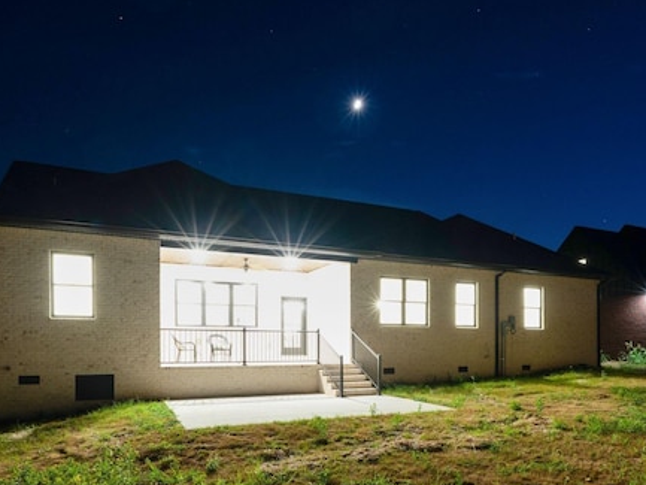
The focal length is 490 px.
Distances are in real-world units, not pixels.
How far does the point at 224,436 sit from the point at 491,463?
3.74m

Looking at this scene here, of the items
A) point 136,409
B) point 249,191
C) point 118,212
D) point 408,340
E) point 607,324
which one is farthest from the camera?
point 607,324

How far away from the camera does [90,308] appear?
10332mm

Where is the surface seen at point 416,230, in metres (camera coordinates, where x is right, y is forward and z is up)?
(3.23, 16.78, 0.39)

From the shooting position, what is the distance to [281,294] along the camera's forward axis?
15.1 meters

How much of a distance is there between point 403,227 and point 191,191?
708 cm

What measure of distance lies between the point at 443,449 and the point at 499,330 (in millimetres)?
9649

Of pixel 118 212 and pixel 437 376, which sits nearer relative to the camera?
pixel 118 212

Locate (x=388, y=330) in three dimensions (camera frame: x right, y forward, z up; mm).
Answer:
(1814, 13424, -2436)

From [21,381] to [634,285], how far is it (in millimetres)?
24069

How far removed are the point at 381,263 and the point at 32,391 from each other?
870cm

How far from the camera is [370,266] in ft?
44.3

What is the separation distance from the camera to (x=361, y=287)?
43.6 feet

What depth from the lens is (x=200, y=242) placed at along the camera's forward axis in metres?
11.4

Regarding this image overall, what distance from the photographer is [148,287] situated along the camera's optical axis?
425 inches

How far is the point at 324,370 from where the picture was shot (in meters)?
12.4

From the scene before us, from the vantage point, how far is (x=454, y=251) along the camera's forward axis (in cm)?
1545

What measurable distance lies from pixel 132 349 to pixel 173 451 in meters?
4.72

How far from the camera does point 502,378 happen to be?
14821 millimetres

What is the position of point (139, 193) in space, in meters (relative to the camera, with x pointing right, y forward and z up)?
(-4.94, 13.25, 1.31)

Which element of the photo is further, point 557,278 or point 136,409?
point 557,278

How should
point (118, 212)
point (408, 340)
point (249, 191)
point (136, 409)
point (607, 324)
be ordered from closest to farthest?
point (136, 409), point (118, 212), point (408, 340), point (249, 191), point (607, 324)
